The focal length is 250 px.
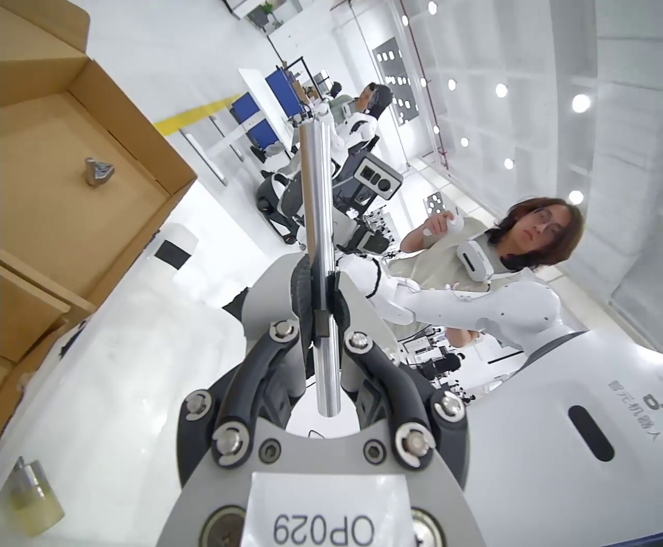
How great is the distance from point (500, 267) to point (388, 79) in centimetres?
622.2

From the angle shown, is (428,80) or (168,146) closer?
(168,146)

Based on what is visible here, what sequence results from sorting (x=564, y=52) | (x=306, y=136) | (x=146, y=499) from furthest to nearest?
(x=564, y=52) → (x=146, y=499) → (x=306, y=136)

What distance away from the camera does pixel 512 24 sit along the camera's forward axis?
2.823m

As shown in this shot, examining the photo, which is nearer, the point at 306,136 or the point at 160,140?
the point at 306,136

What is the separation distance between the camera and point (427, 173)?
599.8 centimetres

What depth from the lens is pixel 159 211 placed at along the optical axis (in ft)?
1.302

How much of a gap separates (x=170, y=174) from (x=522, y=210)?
106.8cm

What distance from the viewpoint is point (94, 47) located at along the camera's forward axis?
129.1cm

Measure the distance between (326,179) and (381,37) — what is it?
22.941 ft

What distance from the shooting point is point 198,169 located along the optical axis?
5.952ft

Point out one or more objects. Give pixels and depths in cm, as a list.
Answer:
- rod (316, 206): 11.5 cm

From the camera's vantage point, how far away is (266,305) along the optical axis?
0.096 metres

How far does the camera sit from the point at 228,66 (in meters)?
3.446

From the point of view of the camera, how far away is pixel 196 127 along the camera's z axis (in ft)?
6.684

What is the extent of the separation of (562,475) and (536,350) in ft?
0.717

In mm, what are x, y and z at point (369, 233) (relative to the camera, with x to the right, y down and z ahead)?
(60, -55, 311)

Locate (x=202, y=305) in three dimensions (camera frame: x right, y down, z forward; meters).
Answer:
(-0.193, 0.045, 0.398)
